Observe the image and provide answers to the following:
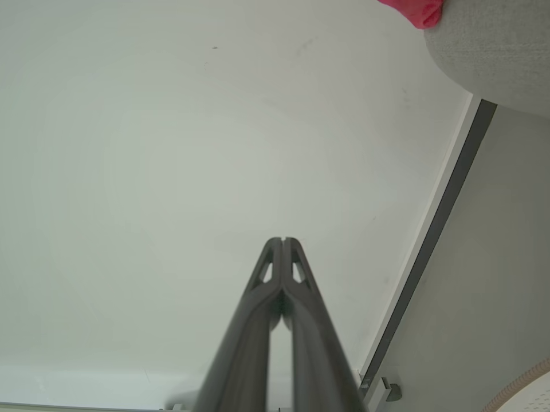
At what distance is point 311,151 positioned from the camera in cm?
62.2

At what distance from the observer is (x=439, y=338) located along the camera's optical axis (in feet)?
2.281

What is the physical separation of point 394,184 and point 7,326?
1.218 metres

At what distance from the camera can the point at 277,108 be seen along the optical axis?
58.4 centimetres

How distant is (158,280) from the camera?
773mm

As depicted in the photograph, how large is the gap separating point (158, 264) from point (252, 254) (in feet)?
0.828

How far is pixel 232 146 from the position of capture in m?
0.616

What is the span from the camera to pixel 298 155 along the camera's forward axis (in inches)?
24.66

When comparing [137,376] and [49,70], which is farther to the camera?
[137,376]

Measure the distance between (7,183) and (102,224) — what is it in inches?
8.68

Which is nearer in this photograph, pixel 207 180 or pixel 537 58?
pixel 537 58

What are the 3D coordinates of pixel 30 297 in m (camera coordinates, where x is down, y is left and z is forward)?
(0.266, 0.712, 0.795)

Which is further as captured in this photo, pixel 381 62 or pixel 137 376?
pixel 137 376

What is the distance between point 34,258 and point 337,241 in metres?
0.804

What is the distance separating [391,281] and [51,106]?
2.984 ft

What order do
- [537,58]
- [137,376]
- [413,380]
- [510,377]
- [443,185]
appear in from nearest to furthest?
1. [537,58]
2. [510,377]
3. [443,185]
4. [413,380]
5. [137,376]

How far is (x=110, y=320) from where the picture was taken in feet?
2.741

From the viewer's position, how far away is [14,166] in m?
0.632

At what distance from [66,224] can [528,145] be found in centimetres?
103.3

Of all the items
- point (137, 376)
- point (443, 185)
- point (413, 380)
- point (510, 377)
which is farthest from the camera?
point (137, 376)

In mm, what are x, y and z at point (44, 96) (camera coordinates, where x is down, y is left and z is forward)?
(-217, 458, 572)

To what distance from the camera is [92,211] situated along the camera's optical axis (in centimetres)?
68.1

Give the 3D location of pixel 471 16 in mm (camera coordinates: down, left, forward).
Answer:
(-163, -168, 237)
